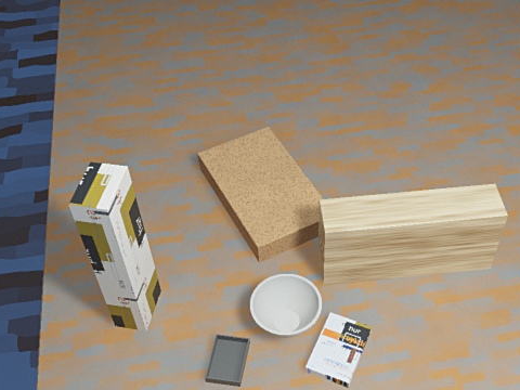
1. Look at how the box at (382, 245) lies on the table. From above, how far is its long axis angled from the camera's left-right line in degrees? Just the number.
4
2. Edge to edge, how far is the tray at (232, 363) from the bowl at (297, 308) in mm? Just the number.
23
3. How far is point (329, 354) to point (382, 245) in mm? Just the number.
162
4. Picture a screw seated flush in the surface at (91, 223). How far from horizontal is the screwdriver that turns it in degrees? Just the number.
0
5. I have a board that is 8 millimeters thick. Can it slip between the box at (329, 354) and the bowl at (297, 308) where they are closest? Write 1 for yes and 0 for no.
1
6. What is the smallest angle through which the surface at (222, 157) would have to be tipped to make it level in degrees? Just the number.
0
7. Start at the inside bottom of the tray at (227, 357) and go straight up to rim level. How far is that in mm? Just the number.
10
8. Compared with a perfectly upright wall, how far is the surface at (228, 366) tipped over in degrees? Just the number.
90
